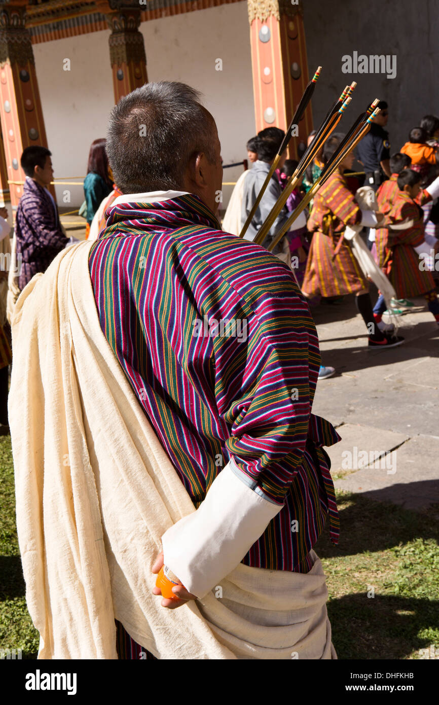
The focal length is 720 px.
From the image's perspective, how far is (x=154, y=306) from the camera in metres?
1.34

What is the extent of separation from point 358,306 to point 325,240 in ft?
1.90

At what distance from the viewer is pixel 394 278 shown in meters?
5.84

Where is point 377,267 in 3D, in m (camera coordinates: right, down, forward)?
(1.20, -0.65, 5.52)

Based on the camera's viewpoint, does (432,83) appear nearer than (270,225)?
No

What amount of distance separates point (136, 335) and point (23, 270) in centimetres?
357

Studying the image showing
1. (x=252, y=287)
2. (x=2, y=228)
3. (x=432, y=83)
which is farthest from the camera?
(x=432, y=83)

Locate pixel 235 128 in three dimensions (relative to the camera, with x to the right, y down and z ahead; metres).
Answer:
(0.29, -3.96, 12.80)

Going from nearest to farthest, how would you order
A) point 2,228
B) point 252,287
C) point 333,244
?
point 252,287, point 2,228, point 333,244

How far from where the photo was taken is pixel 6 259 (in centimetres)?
481

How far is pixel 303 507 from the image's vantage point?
150cm

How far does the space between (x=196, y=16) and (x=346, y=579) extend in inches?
473

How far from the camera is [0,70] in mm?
10367

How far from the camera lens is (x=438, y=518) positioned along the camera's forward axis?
321 centimetres

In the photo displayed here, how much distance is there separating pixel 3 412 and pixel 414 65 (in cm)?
885

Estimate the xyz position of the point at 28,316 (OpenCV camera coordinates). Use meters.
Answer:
(-0.40, -0.08, 1.52)

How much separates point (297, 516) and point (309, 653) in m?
0.30

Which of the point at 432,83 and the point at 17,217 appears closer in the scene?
the point at 17,217

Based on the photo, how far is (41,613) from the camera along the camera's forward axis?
1465 millimetres

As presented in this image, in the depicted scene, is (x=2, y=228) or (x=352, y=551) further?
(x=2, y=228)

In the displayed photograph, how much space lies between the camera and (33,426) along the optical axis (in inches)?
58.8

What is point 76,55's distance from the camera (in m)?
15.4

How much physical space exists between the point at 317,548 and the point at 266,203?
8.90 ft
